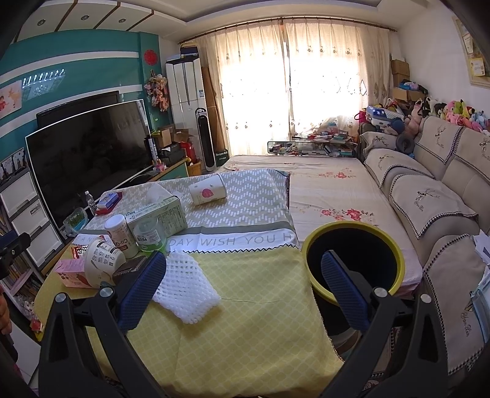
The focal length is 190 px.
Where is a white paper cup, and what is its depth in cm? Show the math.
Pixel: (208, 189)
Edges: (191, 195), (223, 184)
Span in the image = √((223 - 191)² + (195 - 184)²) = 34 px
Real span ≈ 8.3 cm
Depth = focal length · real span / span in the image = 190 · 8.3 / 34 = 46.4 cm
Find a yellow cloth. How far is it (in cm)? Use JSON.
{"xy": [264, 342], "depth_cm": 17.6}
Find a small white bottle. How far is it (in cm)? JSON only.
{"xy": [89, 198], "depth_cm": 114.0}
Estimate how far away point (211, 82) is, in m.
2.546
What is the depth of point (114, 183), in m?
1.596
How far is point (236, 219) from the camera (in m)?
0.402
